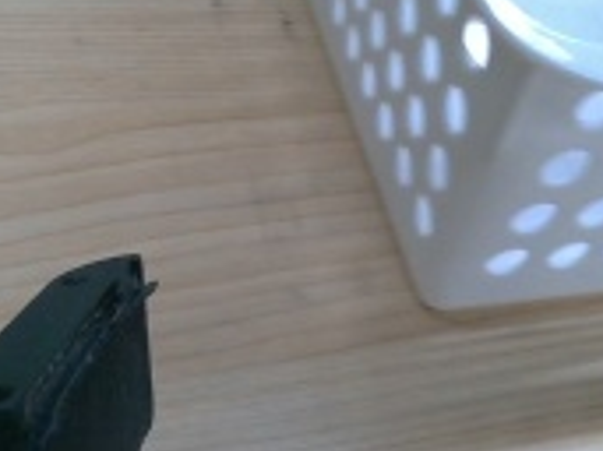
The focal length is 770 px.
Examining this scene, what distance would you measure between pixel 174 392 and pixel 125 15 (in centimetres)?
12.7

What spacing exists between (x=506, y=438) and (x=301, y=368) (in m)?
0.05

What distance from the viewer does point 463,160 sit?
0.14 metres

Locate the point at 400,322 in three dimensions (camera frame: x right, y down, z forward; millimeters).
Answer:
(23, 23, 175)

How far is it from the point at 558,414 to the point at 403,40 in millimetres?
88

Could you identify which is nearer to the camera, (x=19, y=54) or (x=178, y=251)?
(x=178, y=251)

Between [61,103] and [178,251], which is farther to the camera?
[61,103]

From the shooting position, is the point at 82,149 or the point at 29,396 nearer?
the point at 29,396

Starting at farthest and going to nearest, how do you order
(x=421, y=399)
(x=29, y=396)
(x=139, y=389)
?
(x=421, y=399), (x=139, y=389), (x=29, y=396)

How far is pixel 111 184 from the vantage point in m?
0.19

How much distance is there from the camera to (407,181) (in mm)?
173

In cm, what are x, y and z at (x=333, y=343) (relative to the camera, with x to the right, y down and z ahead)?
(0.7, 2.6, 16.9)

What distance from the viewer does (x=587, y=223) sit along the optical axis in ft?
0.51

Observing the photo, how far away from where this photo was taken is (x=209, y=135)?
8.09 inches

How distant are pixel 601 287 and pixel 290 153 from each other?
0.281 feet

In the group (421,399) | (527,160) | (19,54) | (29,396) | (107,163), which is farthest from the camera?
(19,54)

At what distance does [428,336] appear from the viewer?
0.570ft

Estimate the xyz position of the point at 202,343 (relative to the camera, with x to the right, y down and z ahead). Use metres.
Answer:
(-0.021, 0.026, 0.165)

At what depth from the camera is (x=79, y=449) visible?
0.07 metres

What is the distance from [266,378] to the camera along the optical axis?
16.2 cm

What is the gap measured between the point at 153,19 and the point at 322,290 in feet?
0.35

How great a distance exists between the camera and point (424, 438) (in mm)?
157
